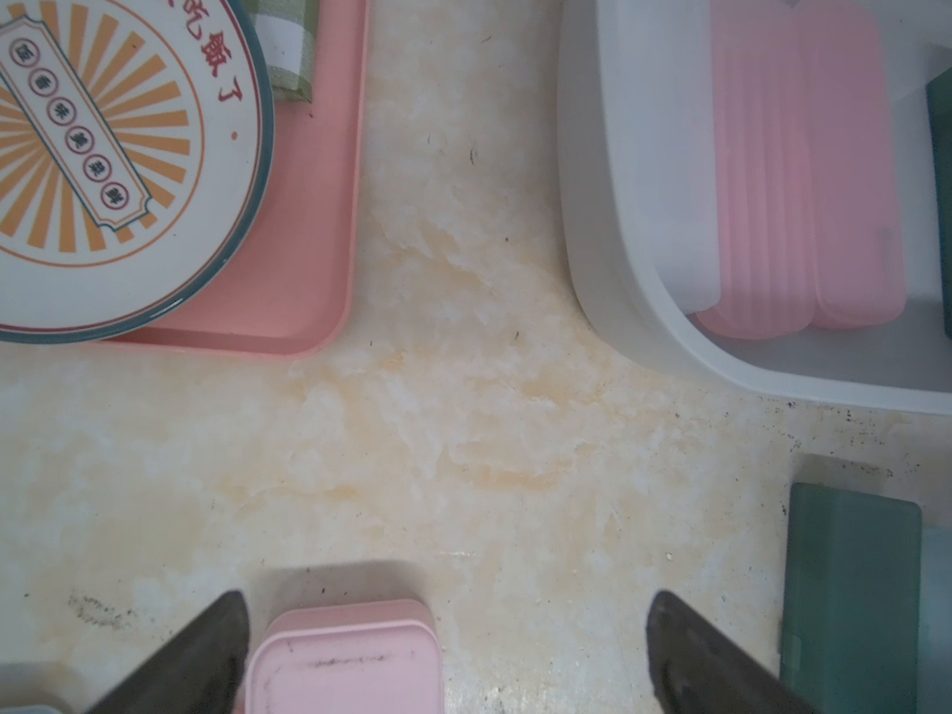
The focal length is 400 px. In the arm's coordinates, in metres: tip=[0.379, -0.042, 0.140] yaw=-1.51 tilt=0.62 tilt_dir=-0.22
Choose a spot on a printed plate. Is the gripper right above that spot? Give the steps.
Printed plate: pixel (62, 148)
Going straight down, the gripper lands at: (388, 502)
Error right in the image ≈ -0.161 m
Error up in the image ≈ 0.164 m
Image right, in the arm's axes = (cos(yaw), sin(yaw)) = (cos(-1.51), sin(-1.51)) = (0.061, -0.998)
Image up, in the arm's axes = (-sin(yaw), cos(yaw)) = (0.998, 0.061)
Move = error right × image right + error up × image up = -0.161 × (0.061, -0.998) + 0.164 × (0.998, 0.061) = (0.154, 0.171) m
Target = tip + move = (0.379, -0.042) + (0.154, 0.171) = (0.533, 0.129) m
Length of the move = √(0.154² + 0.171²) = 0.230 m
Lined up (within 0.02 m)? 0.230 ≥ 0.02, so no
